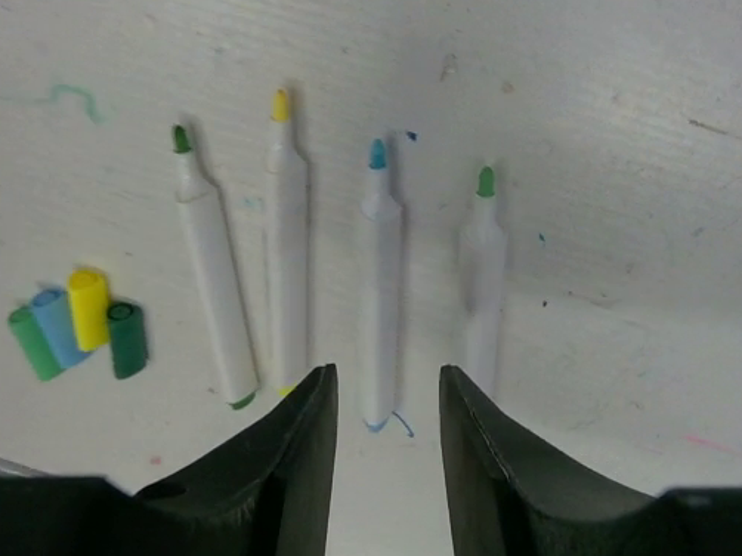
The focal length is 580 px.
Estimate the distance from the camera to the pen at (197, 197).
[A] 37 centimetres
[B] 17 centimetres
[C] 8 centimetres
B

